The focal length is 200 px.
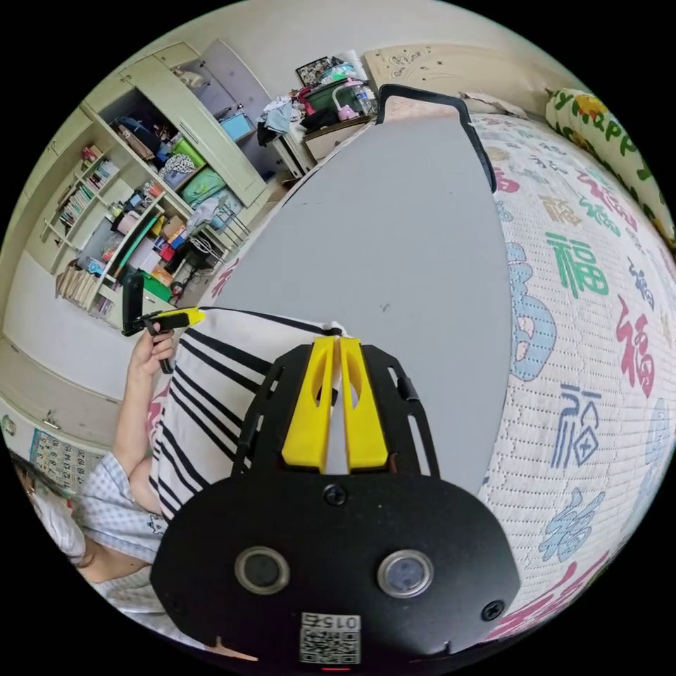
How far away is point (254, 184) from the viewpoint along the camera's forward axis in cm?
171.3

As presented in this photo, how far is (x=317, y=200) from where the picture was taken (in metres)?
0.378

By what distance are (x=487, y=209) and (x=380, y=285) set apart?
8.37 inches

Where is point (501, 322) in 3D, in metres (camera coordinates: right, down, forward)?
(0.152, -0.019, 0.147)

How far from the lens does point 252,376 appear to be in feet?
0.684

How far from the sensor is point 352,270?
0.785ft

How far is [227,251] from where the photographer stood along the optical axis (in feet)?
5.721

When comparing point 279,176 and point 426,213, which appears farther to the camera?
point 279,176

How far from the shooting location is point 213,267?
65.81 inches

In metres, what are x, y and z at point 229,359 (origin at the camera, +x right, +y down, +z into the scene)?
(-0.141, 0.021, 0.233)

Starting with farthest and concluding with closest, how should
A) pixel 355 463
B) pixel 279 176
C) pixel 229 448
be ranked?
pixel 279 176, pixel 229 448, pixel 355 463

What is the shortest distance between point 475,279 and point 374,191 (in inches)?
10.51

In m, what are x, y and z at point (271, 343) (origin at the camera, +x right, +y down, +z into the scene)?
(-0.077, 0.001, 0.220)

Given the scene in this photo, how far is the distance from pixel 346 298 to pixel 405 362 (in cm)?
10.1

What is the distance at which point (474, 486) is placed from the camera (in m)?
0.107

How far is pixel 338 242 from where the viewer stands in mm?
276

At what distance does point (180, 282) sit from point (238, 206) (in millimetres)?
1131

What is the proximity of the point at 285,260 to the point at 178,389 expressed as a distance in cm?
27.4

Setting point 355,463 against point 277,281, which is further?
point 277,281

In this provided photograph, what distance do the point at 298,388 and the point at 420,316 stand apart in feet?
0.473

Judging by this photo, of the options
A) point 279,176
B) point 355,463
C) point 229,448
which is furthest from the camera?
point 279,176

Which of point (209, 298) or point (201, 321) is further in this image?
point (209, 298)

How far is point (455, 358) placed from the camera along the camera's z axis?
15.4cm
